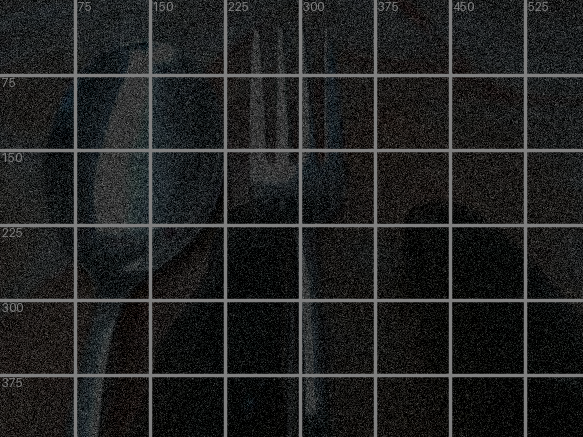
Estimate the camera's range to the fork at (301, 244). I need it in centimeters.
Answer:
about 10.4 centimetres
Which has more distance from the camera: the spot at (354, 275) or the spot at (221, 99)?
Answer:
the spot at (221, 99)
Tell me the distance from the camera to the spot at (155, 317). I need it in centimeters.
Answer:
about 9.6 centimetres
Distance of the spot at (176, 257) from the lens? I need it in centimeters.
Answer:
about 10.2 centimetres
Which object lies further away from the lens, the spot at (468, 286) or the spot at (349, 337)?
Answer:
the spot at (349, 337)
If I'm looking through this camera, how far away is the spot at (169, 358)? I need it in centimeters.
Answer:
about 6.9 centimetres
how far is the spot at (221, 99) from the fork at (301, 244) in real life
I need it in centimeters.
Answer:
about 5.2 centimetres
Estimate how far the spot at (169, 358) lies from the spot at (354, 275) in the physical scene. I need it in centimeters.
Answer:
about 4.7 centimetres
